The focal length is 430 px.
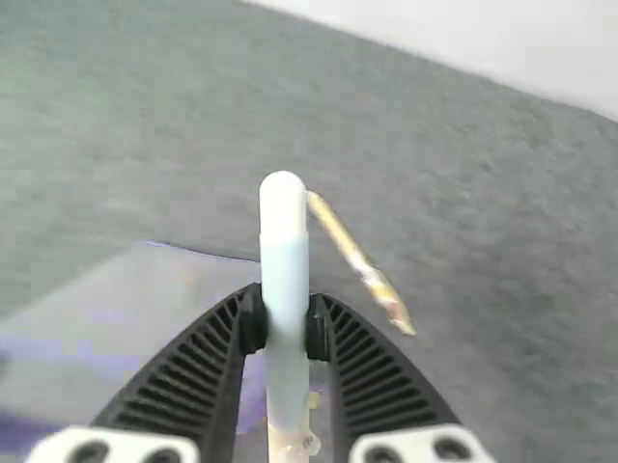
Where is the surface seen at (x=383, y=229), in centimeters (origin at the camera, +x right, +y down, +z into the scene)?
(5.8, -0.3, 38.5)

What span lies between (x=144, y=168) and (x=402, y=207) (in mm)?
239

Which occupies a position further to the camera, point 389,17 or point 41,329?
point 389,17

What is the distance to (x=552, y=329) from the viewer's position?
35.6 centimetres

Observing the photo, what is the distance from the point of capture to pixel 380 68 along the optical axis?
449mm

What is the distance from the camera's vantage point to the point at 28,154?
1.328 feet

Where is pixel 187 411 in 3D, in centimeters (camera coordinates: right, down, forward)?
(-2.4, 3.3, 8.1)

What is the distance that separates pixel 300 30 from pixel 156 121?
179mm

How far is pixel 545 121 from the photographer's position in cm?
43.0

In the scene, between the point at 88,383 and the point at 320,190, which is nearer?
the point at 88,383

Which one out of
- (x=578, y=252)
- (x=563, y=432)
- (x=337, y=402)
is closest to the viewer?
(x=337, y=402)

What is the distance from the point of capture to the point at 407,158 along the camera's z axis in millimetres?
412

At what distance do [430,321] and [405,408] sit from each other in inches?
11.18

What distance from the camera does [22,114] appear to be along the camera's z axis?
16.53 inches

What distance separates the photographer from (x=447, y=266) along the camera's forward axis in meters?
0.374

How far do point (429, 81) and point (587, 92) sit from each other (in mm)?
148

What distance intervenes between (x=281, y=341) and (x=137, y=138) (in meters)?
0.351

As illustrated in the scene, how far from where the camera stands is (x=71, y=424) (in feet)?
1.061

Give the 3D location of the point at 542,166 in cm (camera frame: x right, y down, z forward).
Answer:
(21.1, -6.2, 41.2)

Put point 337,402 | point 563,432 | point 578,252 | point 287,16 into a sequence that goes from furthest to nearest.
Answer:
point 287,16, point 578,252, point 563,432, point 337,402

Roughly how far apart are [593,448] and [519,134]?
27.5 cm

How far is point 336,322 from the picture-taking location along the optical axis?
0.381 feet
